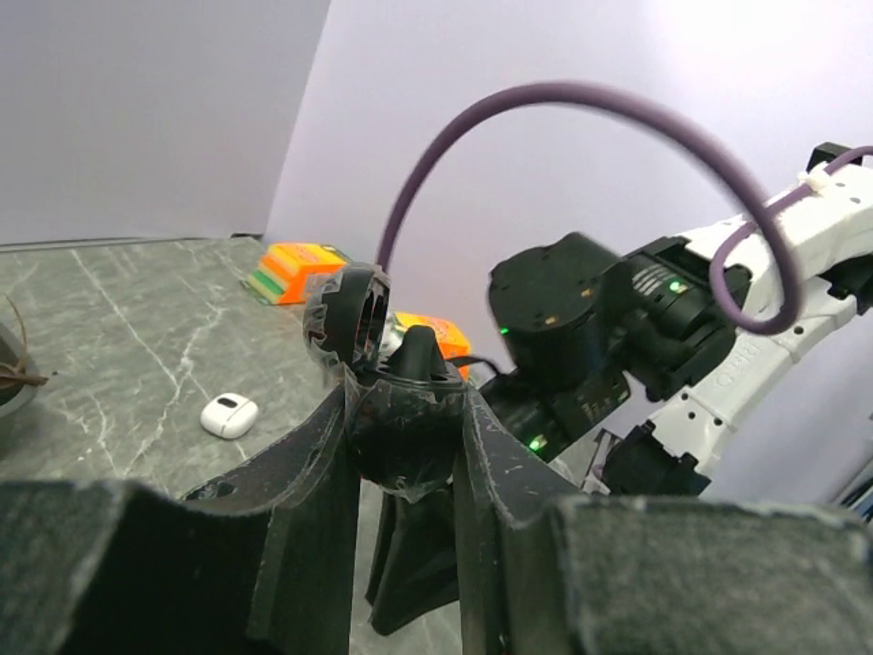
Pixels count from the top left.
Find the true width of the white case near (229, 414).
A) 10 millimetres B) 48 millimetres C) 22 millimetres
B

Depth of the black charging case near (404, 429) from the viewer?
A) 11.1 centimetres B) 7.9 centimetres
A

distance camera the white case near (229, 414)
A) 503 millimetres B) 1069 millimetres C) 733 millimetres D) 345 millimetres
A

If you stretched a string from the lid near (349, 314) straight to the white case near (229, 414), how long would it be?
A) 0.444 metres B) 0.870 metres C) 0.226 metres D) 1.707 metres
A

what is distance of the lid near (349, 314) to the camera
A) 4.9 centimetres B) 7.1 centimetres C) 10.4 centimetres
C

